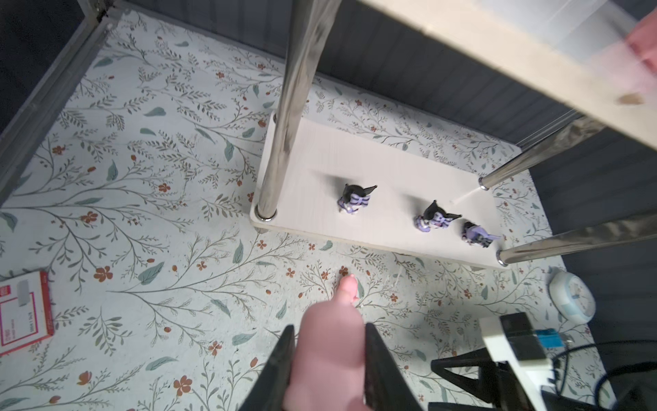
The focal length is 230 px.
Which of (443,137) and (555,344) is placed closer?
(555,344)

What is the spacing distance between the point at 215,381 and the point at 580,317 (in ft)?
2.449

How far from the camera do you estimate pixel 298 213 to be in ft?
1.120

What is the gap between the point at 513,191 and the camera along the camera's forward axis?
662 millimetres

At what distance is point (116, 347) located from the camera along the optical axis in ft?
0.887

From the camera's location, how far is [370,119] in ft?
1.862

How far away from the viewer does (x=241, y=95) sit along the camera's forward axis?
1.515 feet

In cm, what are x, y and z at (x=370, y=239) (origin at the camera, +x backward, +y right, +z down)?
(-36.8, 6.6, 5.1)

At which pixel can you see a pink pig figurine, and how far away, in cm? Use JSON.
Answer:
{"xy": [325, 363], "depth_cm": 7.8}

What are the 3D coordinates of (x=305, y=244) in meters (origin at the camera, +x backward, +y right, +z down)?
(-0.396, -0.041, 0.062)

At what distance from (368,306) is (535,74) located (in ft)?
1.175

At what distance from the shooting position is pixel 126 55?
0.408 m

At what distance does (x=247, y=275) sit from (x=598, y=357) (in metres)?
0.800

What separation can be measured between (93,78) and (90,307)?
1.099 ft

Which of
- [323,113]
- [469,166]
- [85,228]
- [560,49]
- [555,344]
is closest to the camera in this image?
[560,49]

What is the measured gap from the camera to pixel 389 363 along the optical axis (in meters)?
0.072

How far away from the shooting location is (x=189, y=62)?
0.447 m

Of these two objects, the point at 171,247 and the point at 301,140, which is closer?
the point at 171,247
